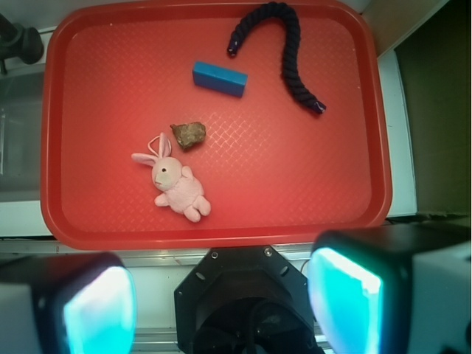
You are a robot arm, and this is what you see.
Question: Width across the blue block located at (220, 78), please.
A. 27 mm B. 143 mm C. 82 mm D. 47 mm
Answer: A

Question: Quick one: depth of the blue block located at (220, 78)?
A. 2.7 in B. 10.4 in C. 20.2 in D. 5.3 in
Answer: B

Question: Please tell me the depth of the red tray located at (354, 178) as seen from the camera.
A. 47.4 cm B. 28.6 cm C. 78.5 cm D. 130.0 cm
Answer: B

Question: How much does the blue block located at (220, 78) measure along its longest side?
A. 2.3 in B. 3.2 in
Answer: A

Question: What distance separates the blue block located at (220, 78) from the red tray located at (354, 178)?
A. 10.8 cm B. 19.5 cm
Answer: B

